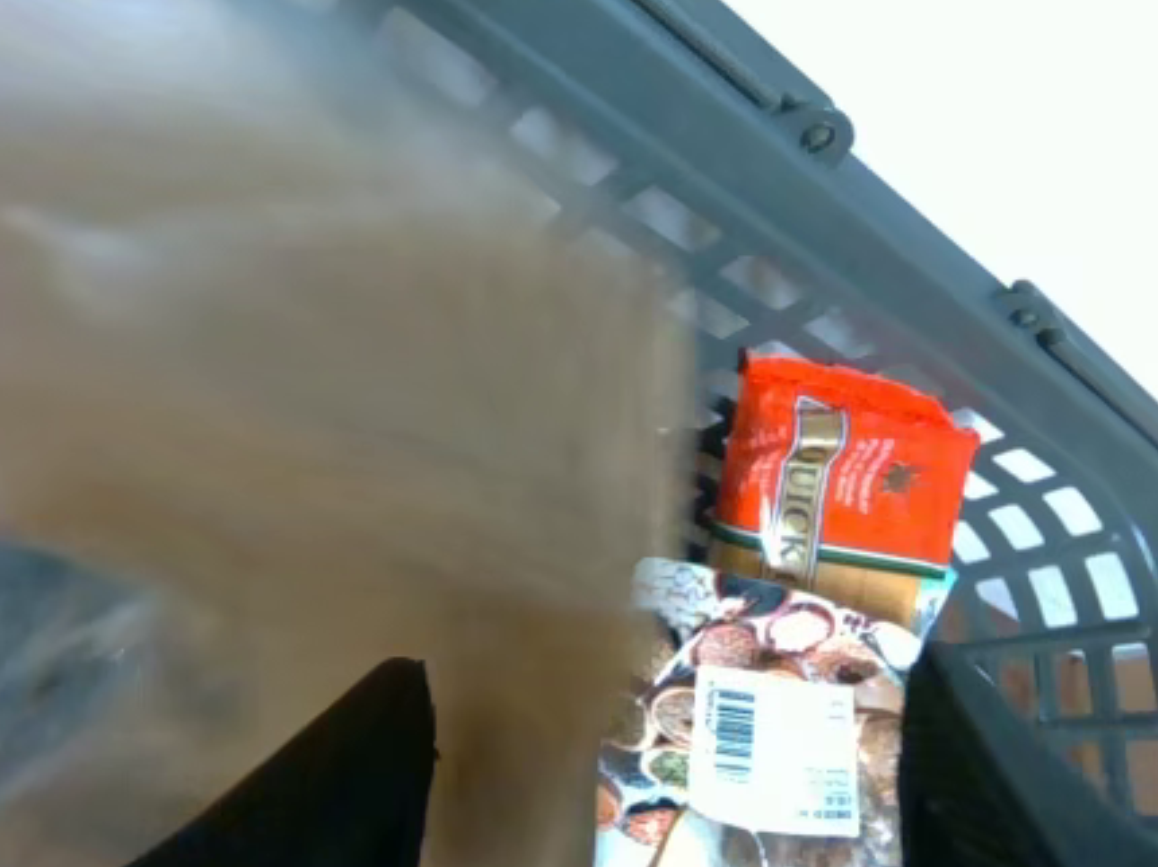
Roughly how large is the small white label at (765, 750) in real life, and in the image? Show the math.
True size: about 4.6 cm
Endpoints: (694, 745), (855, 758)
Size in pixels = sqrt((855 - 694)^2 + (758 - 745)^2) = 162 px
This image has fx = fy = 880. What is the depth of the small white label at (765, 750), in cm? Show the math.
Depth = focal length * true size / size in pixels = 880 * 4.6 / 162 = 25.0 cm
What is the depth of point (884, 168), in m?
0.364
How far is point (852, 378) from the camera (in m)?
0.279
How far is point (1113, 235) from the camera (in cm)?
37.7
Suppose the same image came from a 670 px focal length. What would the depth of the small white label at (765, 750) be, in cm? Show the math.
Depth = focal length * true size / size in pixels = 670 * 4.6 / 162 = 19.0 cm
